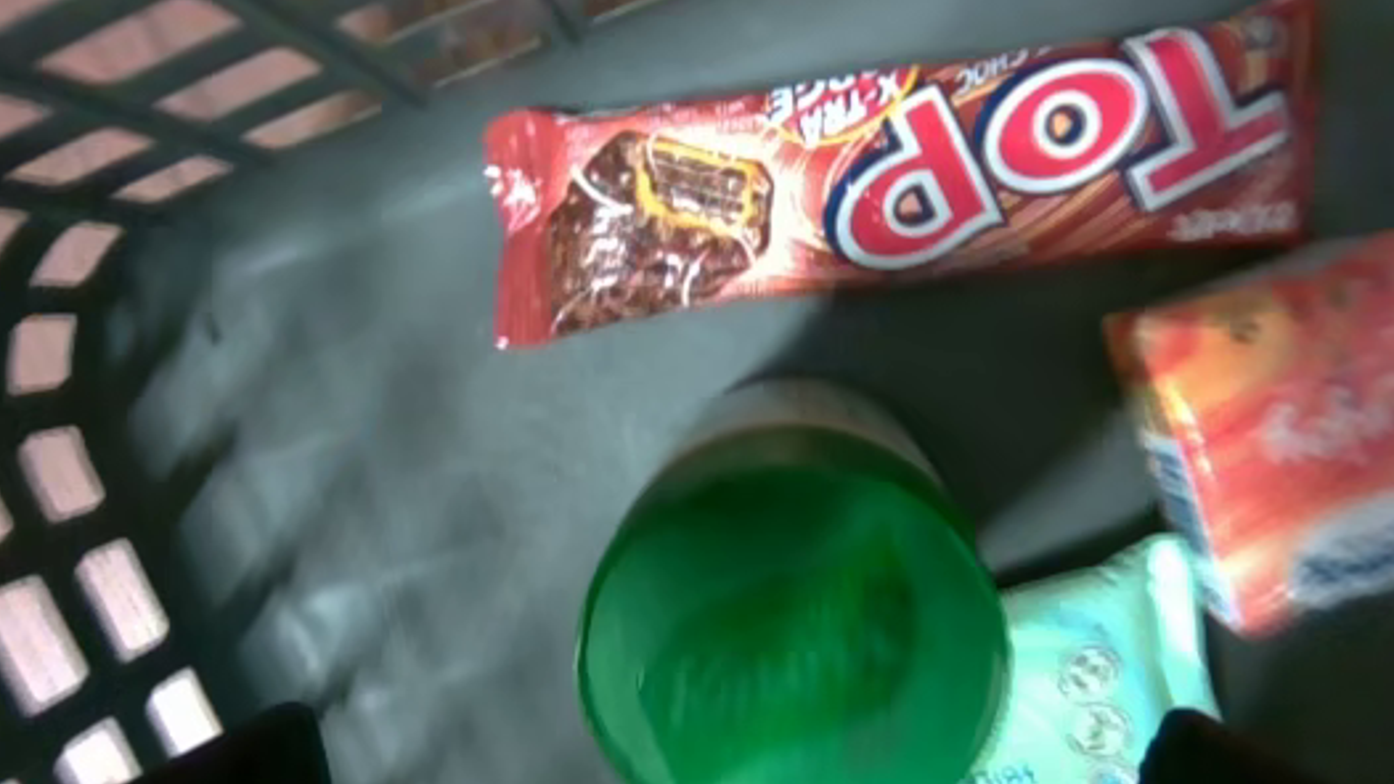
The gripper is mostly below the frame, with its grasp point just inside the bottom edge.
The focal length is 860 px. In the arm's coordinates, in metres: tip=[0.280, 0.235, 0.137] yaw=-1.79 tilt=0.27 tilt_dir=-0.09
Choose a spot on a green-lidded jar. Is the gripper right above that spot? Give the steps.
Green-lidded jar: at (788, 650)
Where the gripper would land: (728, 642)
Error right in the image ≈ 0.009 m
Error up in the image ≈ -0.001 m
Image right, in the arm's axes = (cos(yaw), sin(yaw)) = (cos(-1.79), sin(-1.79)) = (-0.217, -0.976)
Image up, in the arm's axes = (-sin(yaw), cos(yaw)) = (0.976, -0.217)
Move = error right × image right + error up × image up = 0.009 × (-0.217, -0.976) + (-0.001) × (0.976, -0.217) = (-0.003, -0.009) m
New position = tip + move = (0.280, 0.235) + (-0.003, -0.009) = (0.277, 0.226) m
Distance to move = √((-0.003)² + (-0.009)²) = 0.009 m
Lined up (within 0.02 m)? 0.009 < 0.02, so yes
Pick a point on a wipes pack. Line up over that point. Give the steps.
Wipes pack: at (1093, 689)
Where the gripper would land: (728, 642)
Error right in the image ≈ 0.080 m
Error up in the image ≈ -0.036 m
Image right, in the arm's axes = (cos(yaw), sin(yaw)) = (cos(-1.79), sin(-1.79)) = (-0.217, -0.976)
Image up, in the arm's axes = (-sin(yaw), cos(yaw)) = (0.976, -0.217)
Move = error right × image right + error up × image up = 0.080 × (-0.217, -0.976) + (-0.036) × (0.976, -0.217) = (-0.052, -0.070) m
New position = tip + move = (0.280, 0.235) + (-0.052, -0.070) = (0.228, 0.165) m
Distance to move = √((-0.052)² + (-0.070)²) = 0.087 m
Lined up before the move (within 0.02 m)? 0.087 ≥ 0.02, so no
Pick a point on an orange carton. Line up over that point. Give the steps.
Orange carton: at (1305, 425)
Where the gripper would land: (728, 642)
Error right in the image ≈ 0.113 m
Error up in the image ≈ 0.025 m
Image right, in the arm's axes = (cos(yaw), sin(yaw)) = (cos(-1.79), sin(-1.79)) = (-0.217, -0.976)
Image up, in the arm's axes = (-sin(yaw), cos(yaw)) = (0.976, -0.217)
Move = error right × image right + error up × image up = 0.113 × (-0.217, -0.976) + 0.025 × (0.976, -0.217) = (0.000, -0.116) m
New position = tip + move = (0.280, 0.235) + (0.000, -0.116) = (0.280, 0.119) m
Distance to move = √(0.000² + (-0.116)²) = 0.116 m
Lined up before the move (within 0.02 m)? 0.116 ≥ 0.02, so no
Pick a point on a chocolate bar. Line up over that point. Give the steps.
Chocolate bar: at (907, 173)
Where the gripper would land: (728, 642)
Error right in the image ≈ 0.034 m
Error up in the image ≈ 0.075 m
Image right, in the arm's axes = (cos(yaw), sin(yaw)) = (cos(-1.79), sin(-1.79)) = (-0.217, -0.976)
Image up, in the arm's axes = (-sin(yaw), cos(yaw)) = (0.976, -0.217)
Move = error right × image right + error up × image up = 0.034 × (-0.217, -0.976) + 0.075 × (0.976, -0.217) = (0.066, -0.049) m
New position = tip + move = (0.280, 0.235) + (0.066, -0.049) = (0.346, 0.186) m
Distance to move = √(0.066² + (-0.049)²) = 0.082 m
Lined up before the move (within 0.02 m)? 0.082 ≥ 0.02, so no
